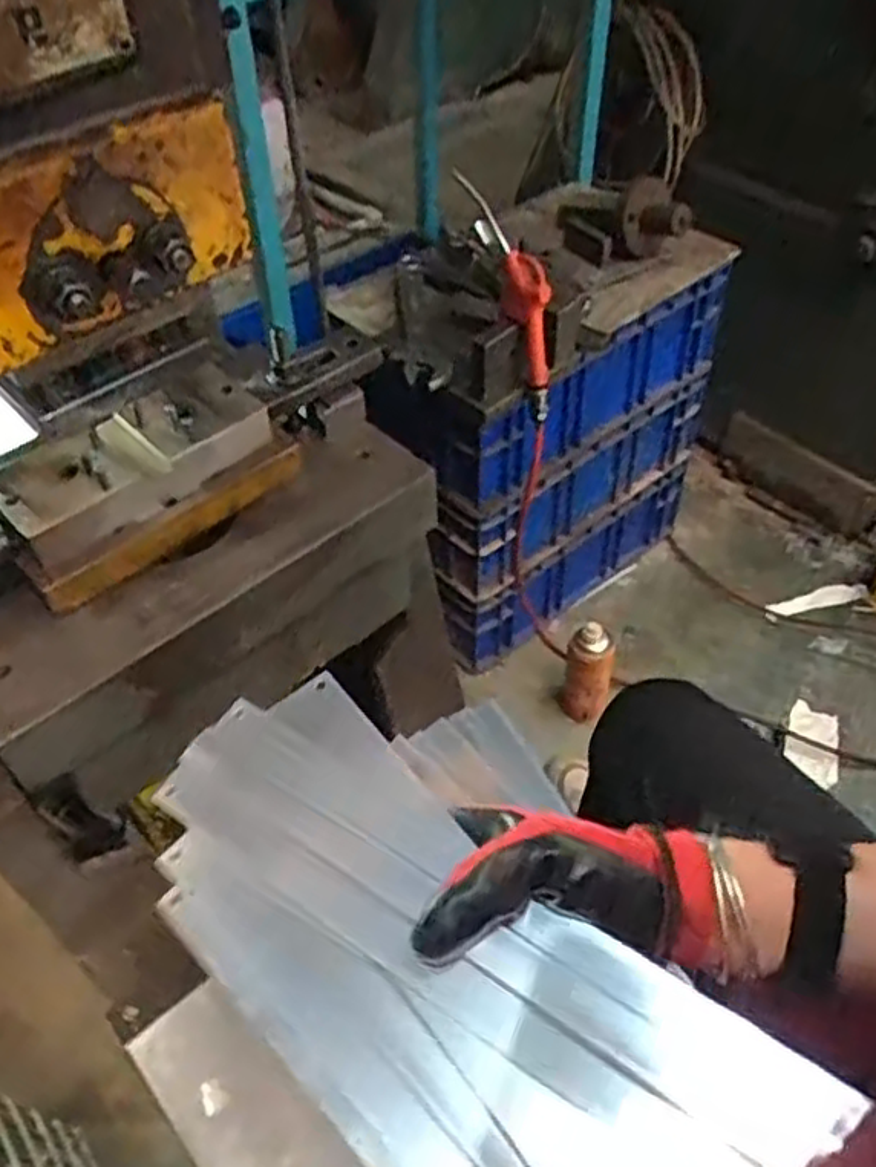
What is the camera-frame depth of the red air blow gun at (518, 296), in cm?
99.1
